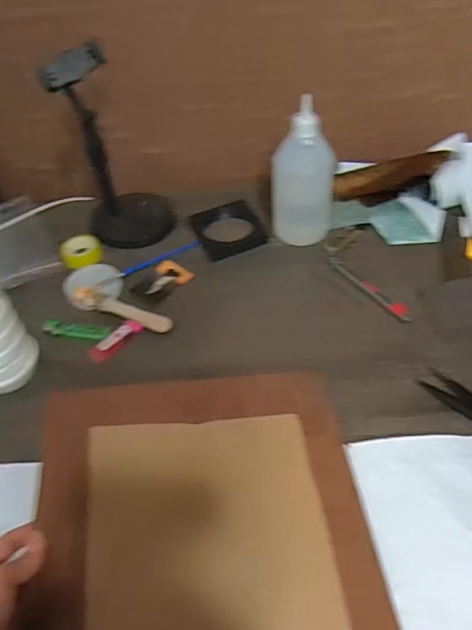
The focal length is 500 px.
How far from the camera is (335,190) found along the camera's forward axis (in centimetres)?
78.2

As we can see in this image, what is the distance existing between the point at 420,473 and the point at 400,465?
2.0cm

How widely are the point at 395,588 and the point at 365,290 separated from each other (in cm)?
34.4

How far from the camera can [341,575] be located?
0.42m

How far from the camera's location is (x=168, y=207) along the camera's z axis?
775mm

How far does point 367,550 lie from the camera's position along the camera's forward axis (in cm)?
43.9

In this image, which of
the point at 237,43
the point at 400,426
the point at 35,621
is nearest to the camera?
the point at 35,621

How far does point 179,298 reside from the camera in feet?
2.18

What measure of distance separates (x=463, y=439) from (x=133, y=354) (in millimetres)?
372

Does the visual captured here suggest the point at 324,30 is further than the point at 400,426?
Yes

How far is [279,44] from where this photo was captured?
719 millimetres

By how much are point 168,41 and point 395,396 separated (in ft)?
1.86

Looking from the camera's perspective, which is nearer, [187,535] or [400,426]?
[187,535]

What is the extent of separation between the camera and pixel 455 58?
704 mm

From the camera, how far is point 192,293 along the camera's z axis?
669mm

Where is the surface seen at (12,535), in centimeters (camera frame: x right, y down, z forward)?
(-19.4, 19.1, 43.9)

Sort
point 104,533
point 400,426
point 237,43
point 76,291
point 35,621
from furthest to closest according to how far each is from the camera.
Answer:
point 237,43 > point 76,291 > point 400,426 > point 104,533 > point 35,621

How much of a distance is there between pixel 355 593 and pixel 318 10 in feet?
2.29

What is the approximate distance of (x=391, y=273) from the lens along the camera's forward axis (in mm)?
659

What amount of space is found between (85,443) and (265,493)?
17.8cm

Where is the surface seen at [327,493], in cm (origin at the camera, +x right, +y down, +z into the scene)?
(8.6, 16.7, 47.2)

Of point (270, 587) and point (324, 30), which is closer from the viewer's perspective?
point (270, 587)

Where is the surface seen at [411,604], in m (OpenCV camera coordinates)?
(0.145, 0.239, 0.416)
